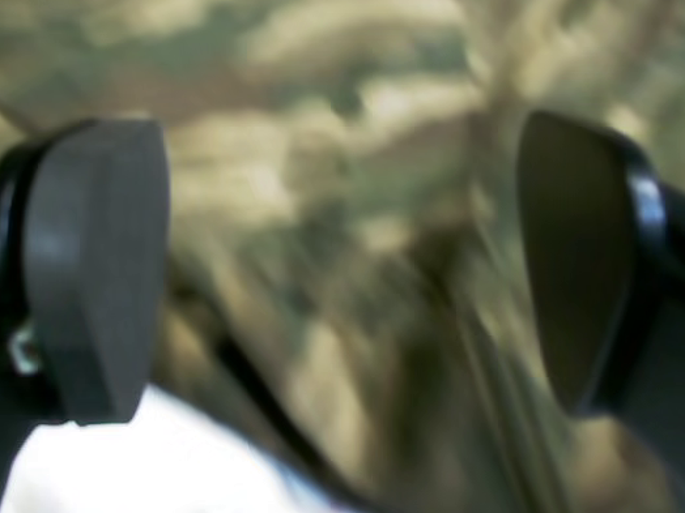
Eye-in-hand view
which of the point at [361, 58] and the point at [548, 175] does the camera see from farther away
The point at [361, 58].
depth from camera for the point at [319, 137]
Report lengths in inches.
8.3in.
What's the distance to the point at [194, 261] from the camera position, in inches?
8.1in.
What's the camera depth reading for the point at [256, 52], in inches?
8.4in.
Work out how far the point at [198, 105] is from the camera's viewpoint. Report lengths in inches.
8.3in.
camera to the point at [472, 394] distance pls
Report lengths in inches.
7.7in.
